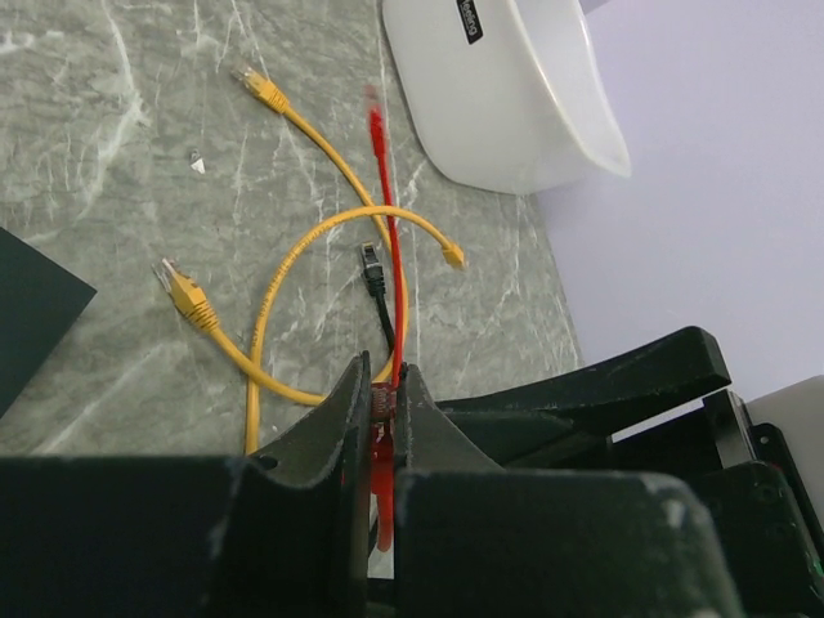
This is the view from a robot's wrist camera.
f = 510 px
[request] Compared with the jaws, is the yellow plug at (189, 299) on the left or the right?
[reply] left
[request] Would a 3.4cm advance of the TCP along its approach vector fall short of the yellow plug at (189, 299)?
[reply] yes
